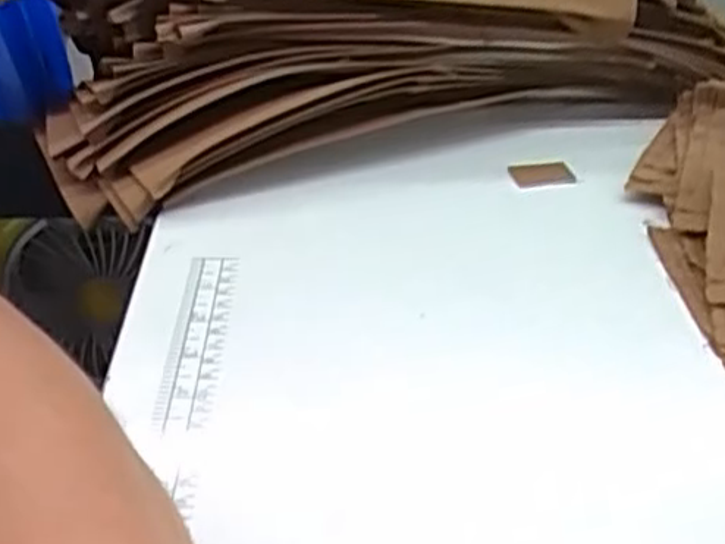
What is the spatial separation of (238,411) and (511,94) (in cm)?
24.1

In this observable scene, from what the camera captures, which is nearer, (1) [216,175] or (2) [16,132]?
(1) [216,175]

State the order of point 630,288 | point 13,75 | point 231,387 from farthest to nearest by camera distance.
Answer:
point 13,75 > point 231,387 > point 630,288

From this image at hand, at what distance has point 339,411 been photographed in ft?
1.768

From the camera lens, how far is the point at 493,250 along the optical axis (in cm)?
49.6

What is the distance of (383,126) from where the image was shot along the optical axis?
517 mm

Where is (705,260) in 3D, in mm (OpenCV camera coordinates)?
(152, -4, 426)

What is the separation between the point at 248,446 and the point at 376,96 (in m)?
0.215

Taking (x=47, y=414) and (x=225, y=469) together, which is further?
(x=225, y=469)

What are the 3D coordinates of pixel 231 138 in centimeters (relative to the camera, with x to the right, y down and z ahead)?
(-6.9, -6.9, 49.2)

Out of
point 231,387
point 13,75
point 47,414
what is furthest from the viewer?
point 13,75

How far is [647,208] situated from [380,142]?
143 millimetres

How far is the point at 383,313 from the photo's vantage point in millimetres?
509

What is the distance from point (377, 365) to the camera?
0.529m

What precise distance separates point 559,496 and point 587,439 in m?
0.039

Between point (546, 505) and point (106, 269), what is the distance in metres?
0.487

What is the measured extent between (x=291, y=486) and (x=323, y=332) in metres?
0.105

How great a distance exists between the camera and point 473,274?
19.65 inches

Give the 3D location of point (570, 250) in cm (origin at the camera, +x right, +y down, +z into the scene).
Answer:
(10.7, -1.1, 49.1)

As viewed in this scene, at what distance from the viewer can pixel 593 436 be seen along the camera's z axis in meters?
0.518

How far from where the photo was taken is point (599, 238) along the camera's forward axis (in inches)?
19.16

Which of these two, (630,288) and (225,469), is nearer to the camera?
(630,288)

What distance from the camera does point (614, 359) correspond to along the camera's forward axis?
19.71 inches
